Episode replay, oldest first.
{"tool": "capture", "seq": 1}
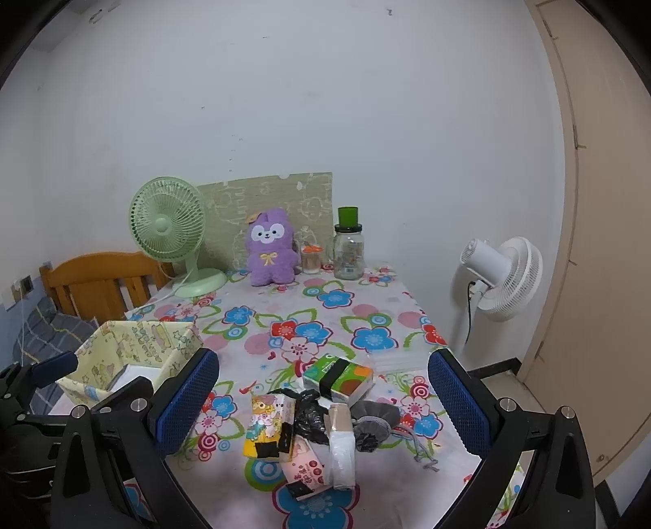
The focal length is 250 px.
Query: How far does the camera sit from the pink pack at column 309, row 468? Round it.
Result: 20 cm
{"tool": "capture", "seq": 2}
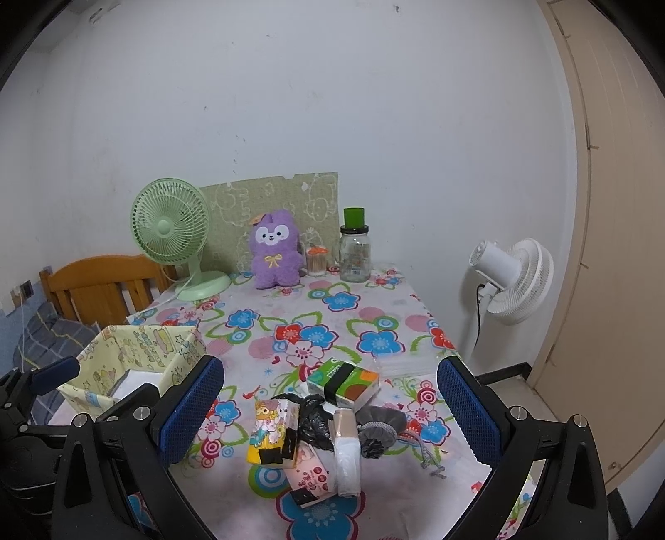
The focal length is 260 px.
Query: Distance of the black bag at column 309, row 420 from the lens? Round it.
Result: 25 cm
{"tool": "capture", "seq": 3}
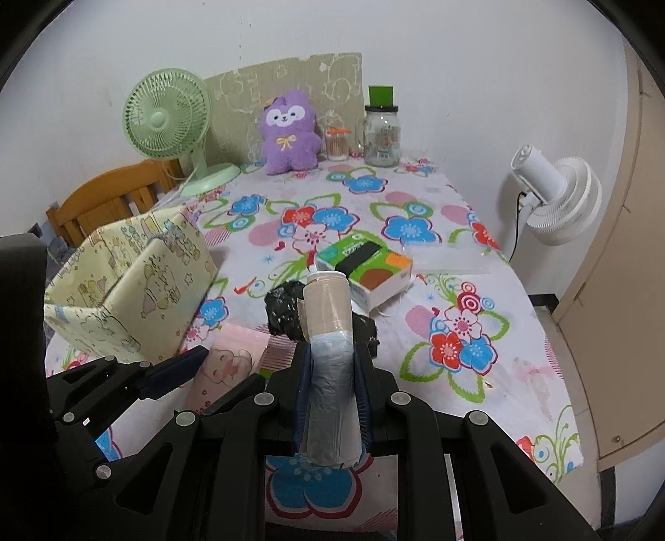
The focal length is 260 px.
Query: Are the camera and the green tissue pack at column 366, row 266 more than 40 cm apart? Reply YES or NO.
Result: NO
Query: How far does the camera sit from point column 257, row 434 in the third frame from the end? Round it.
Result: 22 cm
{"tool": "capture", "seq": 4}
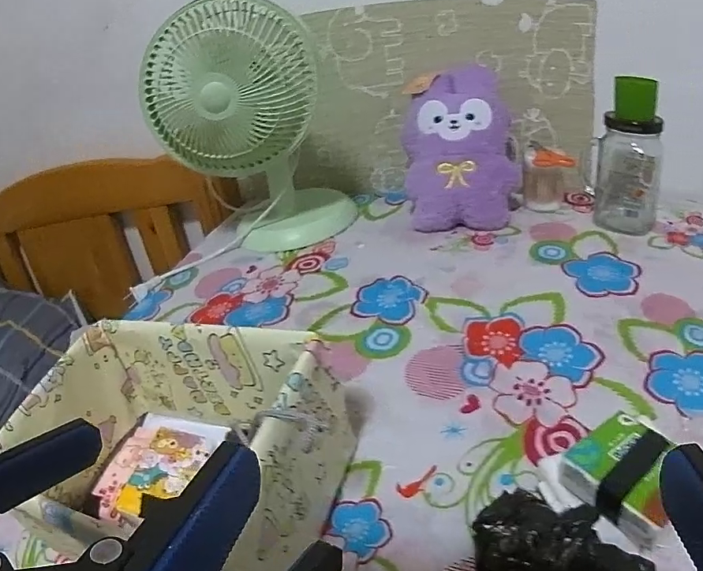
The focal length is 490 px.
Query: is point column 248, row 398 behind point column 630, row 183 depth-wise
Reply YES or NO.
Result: NO
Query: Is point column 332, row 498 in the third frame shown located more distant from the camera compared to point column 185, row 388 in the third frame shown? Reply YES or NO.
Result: NO
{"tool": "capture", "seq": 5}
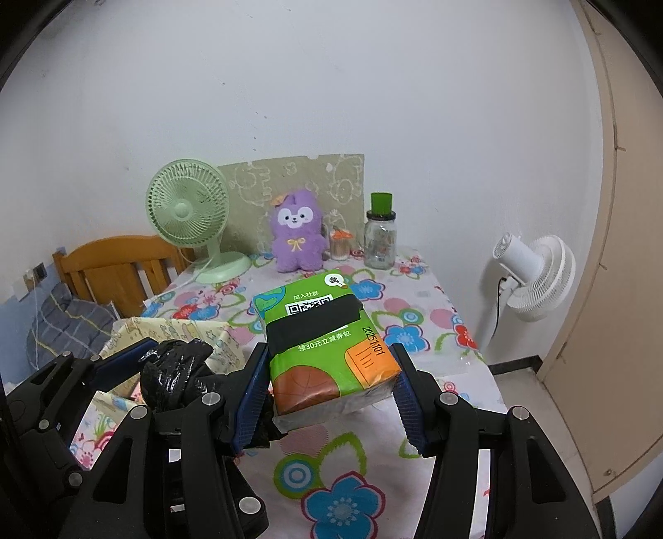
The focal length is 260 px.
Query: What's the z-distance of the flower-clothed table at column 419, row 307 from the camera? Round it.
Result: 49 cm
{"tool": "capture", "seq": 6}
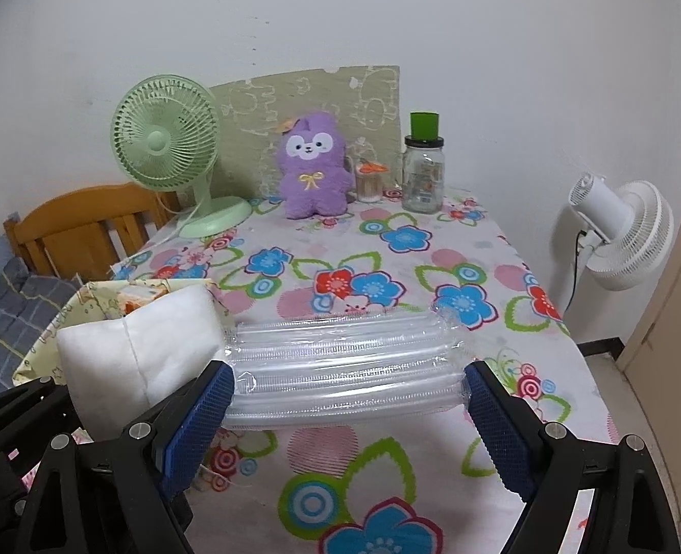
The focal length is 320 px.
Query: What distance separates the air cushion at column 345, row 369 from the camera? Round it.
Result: 12 cm
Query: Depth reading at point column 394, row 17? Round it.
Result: 47 cm
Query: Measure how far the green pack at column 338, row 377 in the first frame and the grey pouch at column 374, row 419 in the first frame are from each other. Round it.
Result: 7 cm
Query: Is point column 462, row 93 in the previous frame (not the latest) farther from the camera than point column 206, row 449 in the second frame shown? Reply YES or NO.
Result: YES
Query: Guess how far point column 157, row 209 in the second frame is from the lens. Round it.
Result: 47 cm
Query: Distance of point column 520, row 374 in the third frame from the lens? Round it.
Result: 17 cm
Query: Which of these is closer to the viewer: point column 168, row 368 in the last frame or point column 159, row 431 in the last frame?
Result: point column 159, row 431 in the last frame
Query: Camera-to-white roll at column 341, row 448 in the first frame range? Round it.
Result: 21 cm
